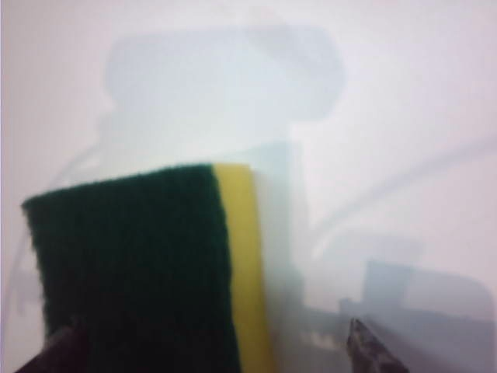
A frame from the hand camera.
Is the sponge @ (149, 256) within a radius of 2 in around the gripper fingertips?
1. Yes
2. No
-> 1. Yes
